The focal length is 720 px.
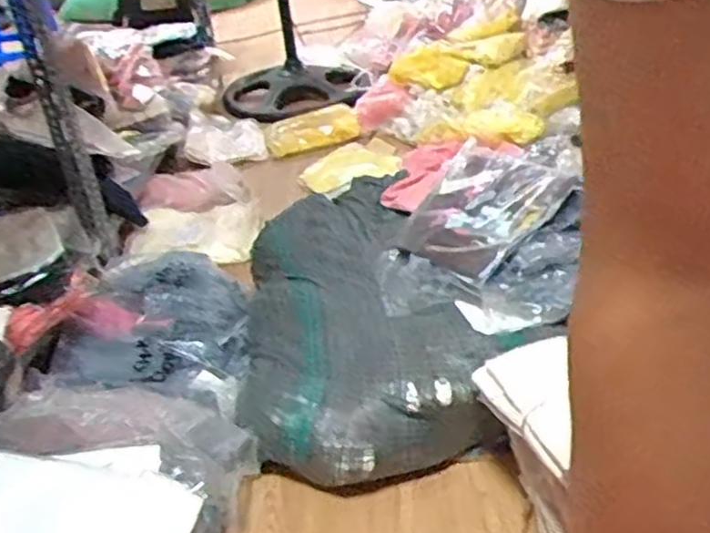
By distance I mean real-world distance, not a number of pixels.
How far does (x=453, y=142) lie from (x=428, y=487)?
74.0 cm

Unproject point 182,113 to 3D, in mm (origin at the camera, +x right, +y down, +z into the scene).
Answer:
(-461, -409, 1940)

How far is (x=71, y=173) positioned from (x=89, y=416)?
65.9 cm

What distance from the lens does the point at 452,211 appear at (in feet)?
3.64

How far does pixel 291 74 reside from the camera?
2.23m

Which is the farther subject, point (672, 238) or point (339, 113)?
point (339, 113)

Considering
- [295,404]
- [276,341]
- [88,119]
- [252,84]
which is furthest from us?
[252,84]

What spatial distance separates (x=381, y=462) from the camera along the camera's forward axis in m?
0.94

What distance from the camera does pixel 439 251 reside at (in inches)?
40.54

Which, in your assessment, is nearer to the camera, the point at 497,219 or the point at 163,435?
the point at 163,435

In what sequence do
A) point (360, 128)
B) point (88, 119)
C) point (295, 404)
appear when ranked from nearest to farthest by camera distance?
1. point (295, 404)
2. point (88, 119)
3. point (360, 128)

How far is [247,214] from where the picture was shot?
63.66 inches

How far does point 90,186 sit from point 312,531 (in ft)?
2.87

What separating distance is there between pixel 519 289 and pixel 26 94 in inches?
47.15

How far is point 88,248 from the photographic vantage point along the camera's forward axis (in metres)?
1.35

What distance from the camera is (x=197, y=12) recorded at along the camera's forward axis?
2258mm

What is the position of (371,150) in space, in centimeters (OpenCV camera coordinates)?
(4.4, -30.3, 189.6)

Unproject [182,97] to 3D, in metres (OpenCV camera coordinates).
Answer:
(-0.477, -0.466, 2.007)

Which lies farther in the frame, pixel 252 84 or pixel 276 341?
pixel 252 84

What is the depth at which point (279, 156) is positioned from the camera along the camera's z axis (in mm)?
1931

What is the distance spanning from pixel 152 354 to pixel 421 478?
47.3cm

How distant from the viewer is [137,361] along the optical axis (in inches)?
45.46

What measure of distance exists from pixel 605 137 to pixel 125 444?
78.1cm
